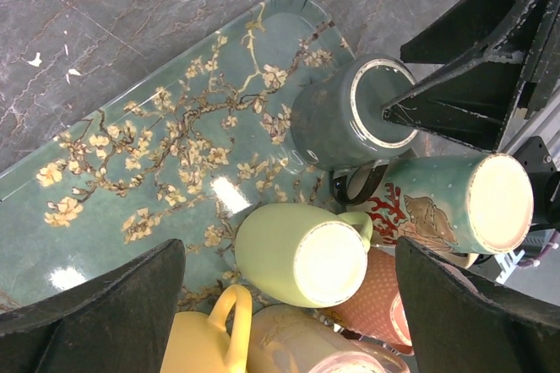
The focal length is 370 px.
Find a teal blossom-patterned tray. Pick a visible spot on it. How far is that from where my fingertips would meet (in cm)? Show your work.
Where the fingertips would meet: at (288, 246), depth ≈ 14.9 cm
Teal blossom-patterned tray: at (159, 171), depth ≈ 29.8 cm
Ahead = object depth - fingertip depth = 29.8 - 14.9 = 14.9 cm
Right of the fingertips ≈ -10.8 cm
Down from the fingertips ≈ -4.2 cm
Total distance = √(ahead² + right² + down²) = √(14.9² + (-10.8)² + (-4.2)²) = 18.9 cm
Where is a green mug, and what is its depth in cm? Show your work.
Position in the image: (301, 245)
Edges: (294, 305), (307, 205)
Apparent span = √((307 - 294)² + (305 - 205)²) = 101 px
Actual span ≈ 6.9 cm
Depth = focal length · actual span / apparent span = 370 · 6.9 / 101 = 25.3 cm
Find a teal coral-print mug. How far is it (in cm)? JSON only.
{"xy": [452, 201], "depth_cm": 25.9}
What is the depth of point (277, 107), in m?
0.341
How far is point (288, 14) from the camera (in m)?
0.347
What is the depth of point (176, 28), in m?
0.310
